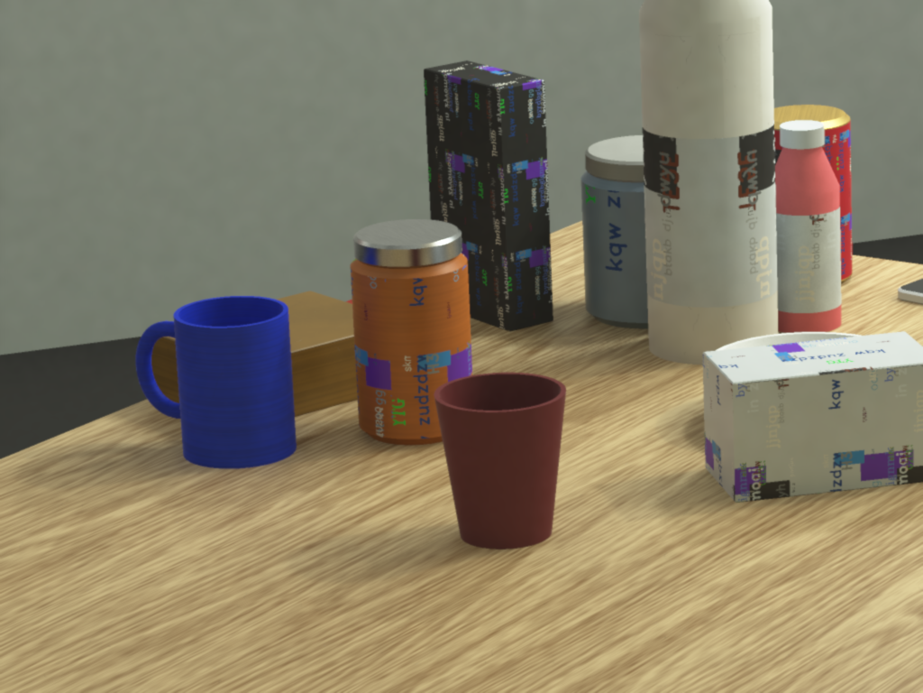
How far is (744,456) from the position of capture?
214.9cm

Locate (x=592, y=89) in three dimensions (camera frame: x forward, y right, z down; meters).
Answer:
(5.827, 0.211, -0.412)

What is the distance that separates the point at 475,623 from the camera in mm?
1986

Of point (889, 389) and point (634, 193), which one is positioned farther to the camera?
point (634, 193)

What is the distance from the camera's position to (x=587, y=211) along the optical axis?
251.3 centimetres

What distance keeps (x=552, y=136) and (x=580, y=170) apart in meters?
0.077

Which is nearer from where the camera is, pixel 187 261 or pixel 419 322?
pixel 419 322

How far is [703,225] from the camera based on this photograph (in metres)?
2.399

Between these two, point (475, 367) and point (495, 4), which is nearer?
point (475, 367)

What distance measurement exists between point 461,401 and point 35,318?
3.574m

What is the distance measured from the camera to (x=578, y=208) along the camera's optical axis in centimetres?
587.4

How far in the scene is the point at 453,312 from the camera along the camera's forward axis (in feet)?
7.450

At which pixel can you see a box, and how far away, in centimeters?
(814, 416), 215.1 centimeters

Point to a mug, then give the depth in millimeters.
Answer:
(228, 380), 2243 millimeters

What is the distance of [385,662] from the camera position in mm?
1935

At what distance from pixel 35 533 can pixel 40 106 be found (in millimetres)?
3447

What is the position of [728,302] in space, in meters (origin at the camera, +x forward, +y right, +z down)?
(2.414, 0.178, -0.029)

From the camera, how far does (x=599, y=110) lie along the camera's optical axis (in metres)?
5.841

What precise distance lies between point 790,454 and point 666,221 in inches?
11.85
